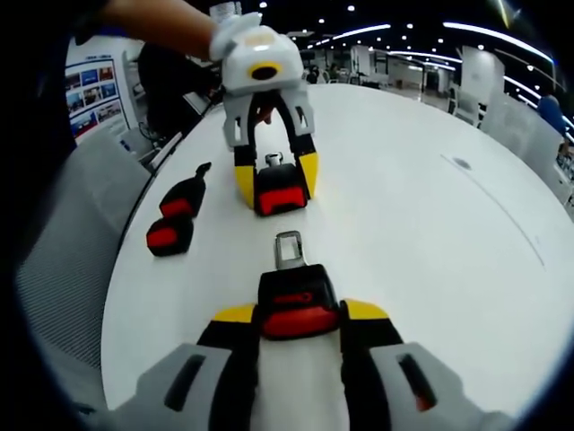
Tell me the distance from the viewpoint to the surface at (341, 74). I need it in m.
~3.982 metres
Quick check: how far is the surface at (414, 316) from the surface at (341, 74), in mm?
~5793 millimetres
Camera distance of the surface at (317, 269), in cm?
~12.3 centimetres
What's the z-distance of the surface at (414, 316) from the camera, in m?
~0.104 metres
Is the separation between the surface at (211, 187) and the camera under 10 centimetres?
no
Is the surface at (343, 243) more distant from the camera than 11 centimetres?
yes
